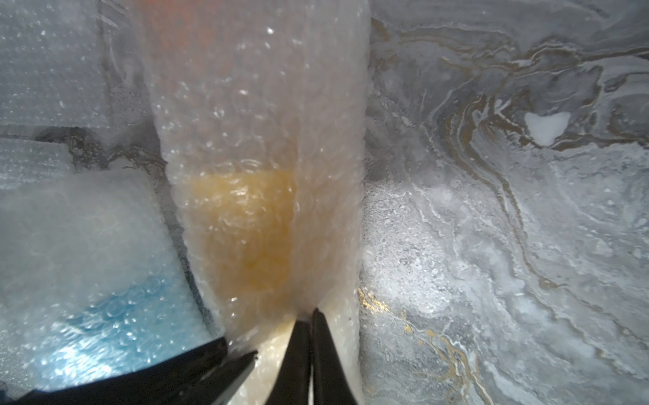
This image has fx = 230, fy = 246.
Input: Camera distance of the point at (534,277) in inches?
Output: 5.8 inches.
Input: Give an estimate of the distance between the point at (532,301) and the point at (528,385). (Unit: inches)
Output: 2.3 inches.
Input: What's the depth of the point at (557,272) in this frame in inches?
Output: 5.7 inches.
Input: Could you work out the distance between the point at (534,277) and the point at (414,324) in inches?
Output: 3.2 inches.
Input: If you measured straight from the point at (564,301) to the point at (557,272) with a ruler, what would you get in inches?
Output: 0.8 inches.
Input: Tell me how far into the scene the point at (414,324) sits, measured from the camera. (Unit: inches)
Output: 6.6 inches.
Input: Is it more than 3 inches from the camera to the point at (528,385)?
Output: Yes.
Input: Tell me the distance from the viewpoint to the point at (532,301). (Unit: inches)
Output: 5.9 inches.
